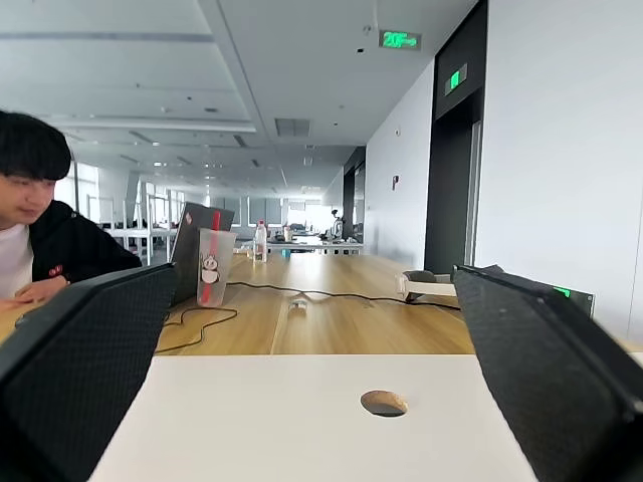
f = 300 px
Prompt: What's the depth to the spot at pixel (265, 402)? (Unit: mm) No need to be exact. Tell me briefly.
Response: The camera is 320mm from the spot at pixel (265, 402).

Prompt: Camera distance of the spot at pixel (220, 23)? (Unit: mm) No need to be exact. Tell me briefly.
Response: 2190mm or so.

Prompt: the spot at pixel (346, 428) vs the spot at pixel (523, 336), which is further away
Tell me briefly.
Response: That would be the spot at pixel (346, 428).

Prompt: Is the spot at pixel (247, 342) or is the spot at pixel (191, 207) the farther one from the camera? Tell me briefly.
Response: Probably the spot at pixel (191, 207).

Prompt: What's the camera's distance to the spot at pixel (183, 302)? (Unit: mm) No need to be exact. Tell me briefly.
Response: Somewhere near 692mm.

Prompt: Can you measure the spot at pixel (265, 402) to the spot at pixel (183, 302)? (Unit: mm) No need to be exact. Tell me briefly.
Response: The distance is about 455mm.

